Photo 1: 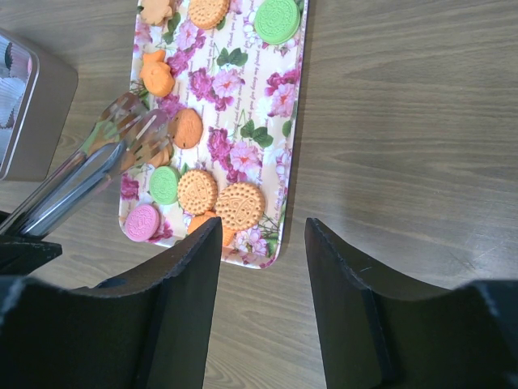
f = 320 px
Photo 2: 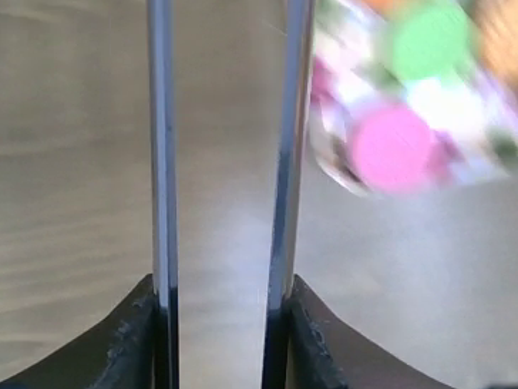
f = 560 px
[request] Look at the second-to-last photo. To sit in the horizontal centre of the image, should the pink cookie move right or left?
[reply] right
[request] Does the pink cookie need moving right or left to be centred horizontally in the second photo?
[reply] left
